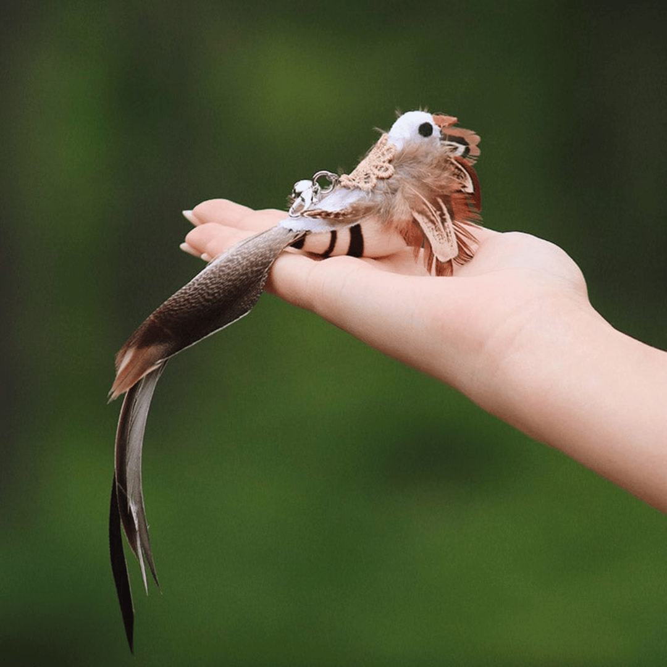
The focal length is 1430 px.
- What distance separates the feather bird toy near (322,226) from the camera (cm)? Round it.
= 59
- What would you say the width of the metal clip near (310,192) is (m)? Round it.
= 0.01
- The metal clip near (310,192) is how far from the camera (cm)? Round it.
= 60
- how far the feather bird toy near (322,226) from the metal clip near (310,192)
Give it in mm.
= 18
